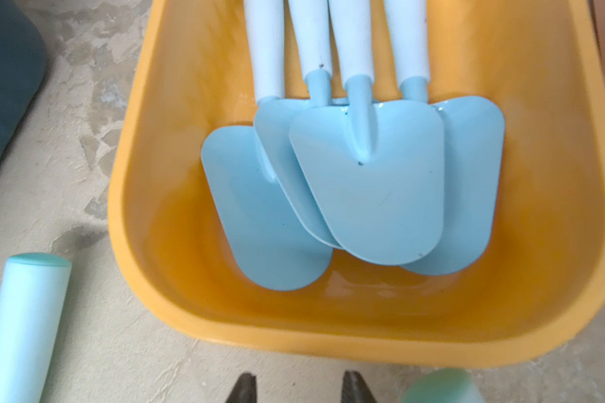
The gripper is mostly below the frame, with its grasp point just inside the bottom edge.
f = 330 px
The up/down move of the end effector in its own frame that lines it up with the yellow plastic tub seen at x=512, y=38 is 3.4 inches up.
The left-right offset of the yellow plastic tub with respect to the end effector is 3.9 inches right.
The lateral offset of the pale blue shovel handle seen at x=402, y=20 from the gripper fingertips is 2.2 inches right.
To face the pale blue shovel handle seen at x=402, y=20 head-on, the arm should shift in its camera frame up.
